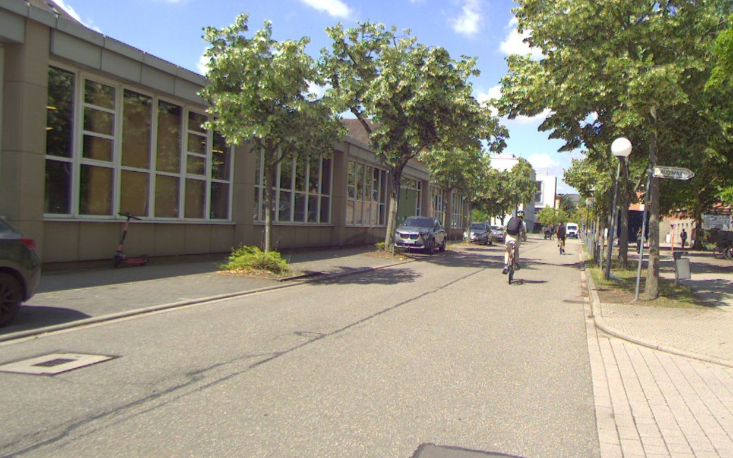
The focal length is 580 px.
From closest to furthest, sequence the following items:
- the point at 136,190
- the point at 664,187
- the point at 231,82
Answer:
the point at 231,82
the point at 136,190
the point at 664,187

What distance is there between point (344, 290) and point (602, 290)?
17.1 ft

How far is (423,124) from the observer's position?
804 inches

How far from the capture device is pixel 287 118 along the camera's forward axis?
12747 mm

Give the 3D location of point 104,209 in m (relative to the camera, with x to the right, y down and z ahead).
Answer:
(-6.02, -0.44, 14.26)

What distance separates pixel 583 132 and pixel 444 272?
9.60 metres

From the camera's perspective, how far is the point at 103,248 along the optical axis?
14099 mm

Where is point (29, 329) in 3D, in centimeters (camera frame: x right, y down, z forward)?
(-364, 105, 677)

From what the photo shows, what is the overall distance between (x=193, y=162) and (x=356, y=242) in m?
9.67

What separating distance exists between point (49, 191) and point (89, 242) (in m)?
1.61

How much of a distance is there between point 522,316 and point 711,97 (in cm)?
730

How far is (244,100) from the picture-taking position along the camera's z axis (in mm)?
12494

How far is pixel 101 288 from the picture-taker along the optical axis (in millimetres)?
9586

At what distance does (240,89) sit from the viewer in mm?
12403

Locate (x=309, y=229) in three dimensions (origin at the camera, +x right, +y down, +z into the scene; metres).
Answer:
(-2.27, 0.03, 24.11)

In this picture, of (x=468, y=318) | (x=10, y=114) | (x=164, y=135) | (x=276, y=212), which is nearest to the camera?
(x=468, y=318)

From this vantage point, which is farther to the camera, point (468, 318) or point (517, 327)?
point (468, 318)

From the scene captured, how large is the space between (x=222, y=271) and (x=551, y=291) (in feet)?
22.9

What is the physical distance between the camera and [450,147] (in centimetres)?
3054

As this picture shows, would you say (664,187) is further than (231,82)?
Yes

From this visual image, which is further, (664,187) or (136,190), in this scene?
(664,187)

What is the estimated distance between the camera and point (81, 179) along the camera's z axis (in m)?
14.0

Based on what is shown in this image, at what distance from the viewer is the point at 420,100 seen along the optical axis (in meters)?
19.9
